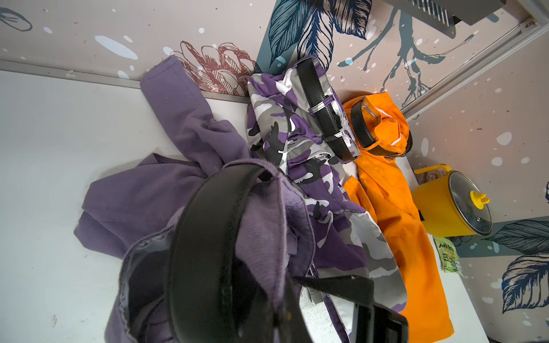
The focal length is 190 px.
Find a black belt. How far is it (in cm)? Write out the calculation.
Location: (319, 103)
Endpoints: (306, 58), (339, 158)
Size in the image = sqrt((339 - 306)**2 + (158 - 58)**2) = 105 px
Real size ~ 23.0 cm
Depth = focal length * real size / size in the image = 190 * 23.0 / 105 = 41.6 cm
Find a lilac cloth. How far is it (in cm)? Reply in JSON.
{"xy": [134, 203], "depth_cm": 31.3}
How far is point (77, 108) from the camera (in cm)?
35.4
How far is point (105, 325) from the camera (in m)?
0.264
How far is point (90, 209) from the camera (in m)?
0.278
